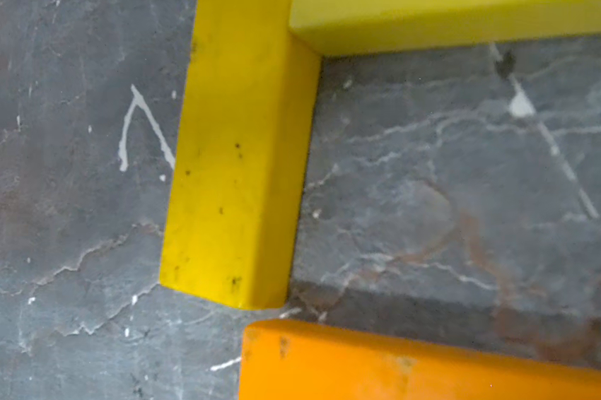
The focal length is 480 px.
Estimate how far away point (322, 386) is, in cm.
8.4
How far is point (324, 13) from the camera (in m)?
0.089
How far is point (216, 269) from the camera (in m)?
0.101
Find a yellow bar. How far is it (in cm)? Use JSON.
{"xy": [252, 67], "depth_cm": 9.8}
